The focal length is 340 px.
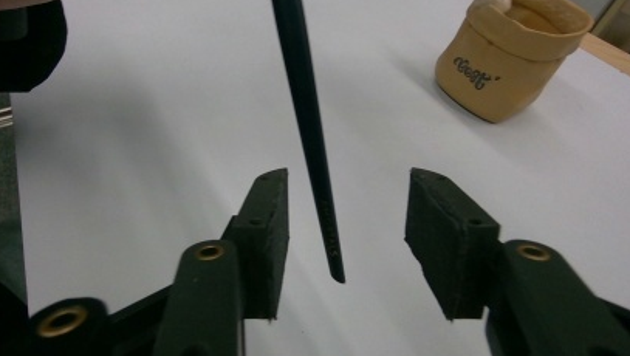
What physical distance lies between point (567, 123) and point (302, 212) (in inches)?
9.38

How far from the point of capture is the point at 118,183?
0.686 feet

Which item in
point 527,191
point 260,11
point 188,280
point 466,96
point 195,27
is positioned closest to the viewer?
point 188,280

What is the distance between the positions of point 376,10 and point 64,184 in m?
0.335

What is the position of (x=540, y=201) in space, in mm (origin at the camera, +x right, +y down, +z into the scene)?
(152, 16, 222)

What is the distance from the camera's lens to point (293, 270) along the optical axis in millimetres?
183

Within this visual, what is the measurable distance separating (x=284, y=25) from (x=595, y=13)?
4.944ft

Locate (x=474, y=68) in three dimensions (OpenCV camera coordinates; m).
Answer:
(0.119, -0.082, 0.248)

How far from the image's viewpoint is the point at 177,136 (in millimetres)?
236

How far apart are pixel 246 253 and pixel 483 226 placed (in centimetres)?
5.2

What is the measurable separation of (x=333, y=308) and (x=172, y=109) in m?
0.184

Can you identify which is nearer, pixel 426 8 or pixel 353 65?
pixel 353 65

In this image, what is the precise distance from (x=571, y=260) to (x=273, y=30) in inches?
12.00

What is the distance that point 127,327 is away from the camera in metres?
0.063

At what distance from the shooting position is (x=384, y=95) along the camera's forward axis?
0.279 m

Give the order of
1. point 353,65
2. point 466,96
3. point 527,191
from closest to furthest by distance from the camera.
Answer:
point 527,191 < point 466,96 < point 353,65

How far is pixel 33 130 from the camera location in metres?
0.230

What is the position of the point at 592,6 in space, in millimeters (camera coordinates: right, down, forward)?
(931, -575, 1104)

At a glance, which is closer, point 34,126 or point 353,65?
point 34,126

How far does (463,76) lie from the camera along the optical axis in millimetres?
257

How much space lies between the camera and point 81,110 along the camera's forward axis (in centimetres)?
24.4

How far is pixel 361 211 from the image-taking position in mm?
208
